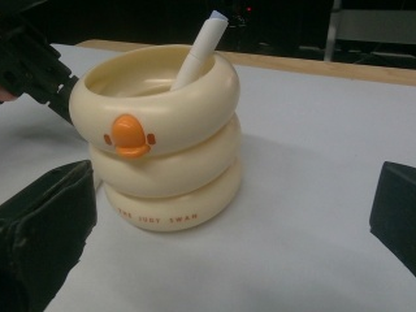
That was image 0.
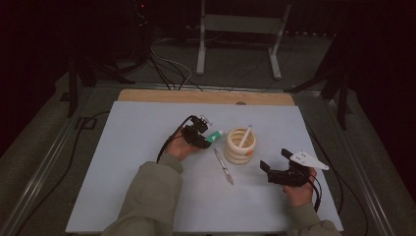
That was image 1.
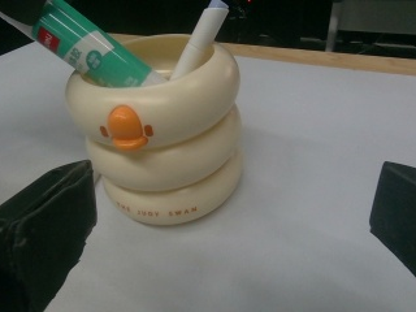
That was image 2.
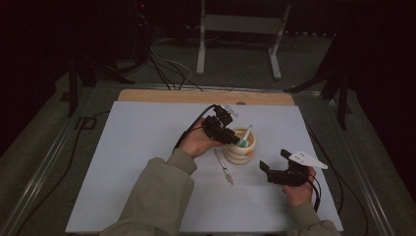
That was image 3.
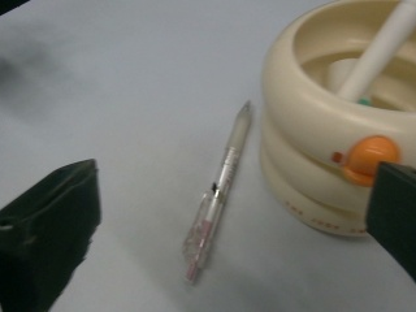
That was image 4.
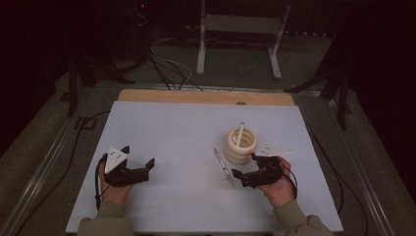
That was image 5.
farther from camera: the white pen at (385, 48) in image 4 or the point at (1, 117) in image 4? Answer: the point at (1, 117) in image 4
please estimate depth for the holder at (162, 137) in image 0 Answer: roughly 13.9cm
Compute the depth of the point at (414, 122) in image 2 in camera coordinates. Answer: roughly 25.0cm
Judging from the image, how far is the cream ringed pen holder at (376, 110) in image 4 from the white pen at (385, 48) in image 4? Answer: roughly 5.7cm
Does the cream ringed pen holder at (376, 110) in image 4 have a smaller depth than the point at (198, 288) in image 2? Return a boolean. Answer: true
